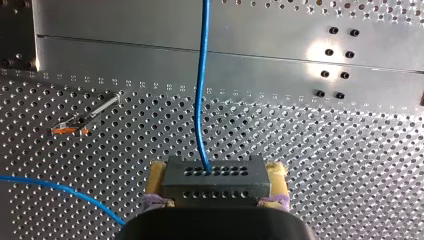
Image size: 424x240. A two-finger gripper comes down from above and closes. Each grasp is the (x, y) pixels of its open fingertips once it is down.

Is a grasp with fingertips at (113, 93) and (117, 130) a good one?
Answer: No

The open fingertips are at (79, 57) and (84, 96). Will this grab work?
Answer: No

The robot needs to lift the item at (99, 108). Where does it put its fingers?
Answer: [[49, 122], [109, 123]]

